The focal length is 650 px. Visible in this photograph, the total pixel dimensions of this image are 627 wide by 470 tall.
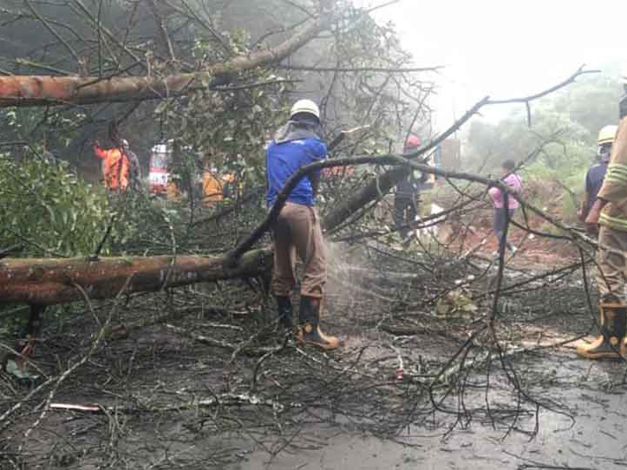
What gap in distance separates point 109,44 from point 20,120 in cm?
99

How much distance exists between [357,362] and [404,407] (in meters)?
0.49

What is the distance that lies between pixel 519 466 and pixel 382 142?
3.64m

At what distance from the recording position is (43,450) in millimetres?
2567

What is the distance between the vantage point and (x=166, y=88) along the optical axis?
450 cm

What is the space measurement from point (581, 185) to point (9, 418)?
10608 millimetres

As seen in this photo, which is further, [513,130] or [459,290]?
[513,130]

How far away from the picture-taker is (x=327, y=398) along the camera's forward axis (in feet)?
10.2

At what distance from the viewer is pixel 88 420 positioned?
288cm

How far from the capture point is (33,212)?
4018 mm

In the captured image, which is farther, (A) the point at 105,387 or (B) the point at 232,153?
(B) the point at 232,153

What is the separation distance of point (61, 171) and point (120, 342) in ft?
3.82

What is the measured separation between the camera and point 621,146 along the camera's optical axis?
13.2ft

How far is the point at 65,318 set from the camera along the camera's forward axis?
13.3ft

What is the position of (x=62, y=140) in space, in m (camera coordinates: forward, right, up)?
(5.49, -2.13, 0.80)

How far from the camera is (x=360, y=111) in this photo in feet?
19.5

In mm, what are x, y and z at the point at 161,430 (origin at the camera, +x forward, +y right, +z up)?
(2760, -647, -834)

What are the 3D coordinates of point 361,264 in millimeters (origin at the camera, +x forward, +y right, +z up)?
(5740, 424, -258)

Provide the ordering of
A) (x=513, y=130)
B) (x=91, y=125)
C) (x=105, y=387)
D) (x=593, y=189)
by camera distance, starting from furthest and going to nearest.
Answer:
(x=513, y=130)
(x=91, y=125)
(x=593, y=189)
(x=105, y=387)

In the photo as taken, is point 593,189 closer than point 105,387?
No

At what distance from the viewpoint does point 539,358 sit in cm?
406

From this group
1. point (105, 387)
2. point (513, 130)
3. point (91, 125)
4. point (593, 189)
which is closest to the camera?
point (105, 387)

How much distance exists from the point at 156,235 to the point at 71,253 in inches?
48.5
